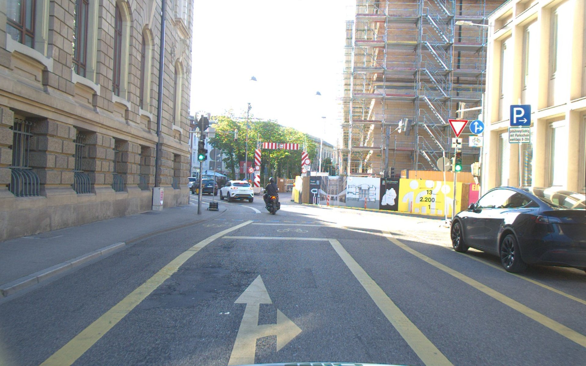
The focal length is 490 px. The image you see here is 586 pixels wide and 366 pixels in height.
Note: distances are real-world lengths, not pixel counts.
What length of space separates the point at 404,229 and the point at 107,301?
46.3ft

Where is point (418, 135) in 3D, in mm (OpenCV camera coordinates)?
(9926, -3518, 40613)

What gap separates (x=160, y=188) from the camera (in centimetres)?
2208

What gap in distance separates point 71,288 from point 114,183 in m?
11.1

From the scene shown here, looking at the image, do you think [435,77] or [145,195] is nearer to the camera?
[145,195]

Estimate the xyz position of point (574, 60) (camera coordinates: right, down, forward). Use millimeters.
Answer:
(8580, -3539, 15265)

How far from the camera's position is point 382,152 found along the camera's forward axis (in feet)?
131

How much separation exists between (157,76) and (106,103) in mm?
6744

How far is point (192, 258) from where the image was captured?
981cm

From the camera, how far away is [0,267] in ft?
25.9

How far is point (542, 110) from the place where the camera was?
671 inches

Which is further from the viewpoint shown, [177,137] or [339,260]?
[177,137]

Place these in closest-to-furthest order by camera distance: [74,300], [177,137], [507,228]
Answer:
[74,300] → [507,228] → [177,137]

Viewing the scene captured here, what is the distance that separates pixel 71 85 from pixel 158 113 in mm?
9595

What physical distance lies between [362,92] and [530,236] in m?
39.9

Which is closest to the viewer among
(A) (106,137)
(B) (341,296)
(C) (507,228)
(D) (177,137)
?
(B) (341,296)

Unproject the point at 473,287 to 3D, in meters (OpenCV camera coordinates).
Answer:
(2.78, 1.63, 7.82)

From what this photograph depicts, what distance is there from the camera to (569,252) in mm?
8560

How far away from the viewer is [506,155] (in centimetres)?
2084

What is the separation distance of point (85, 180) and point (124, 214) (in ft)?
10.3

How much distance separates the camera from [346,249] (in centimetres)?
1200

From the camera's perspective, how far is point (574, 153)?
50.0 feet

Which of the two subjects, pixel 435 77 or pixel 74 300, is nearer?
pixel 74 300
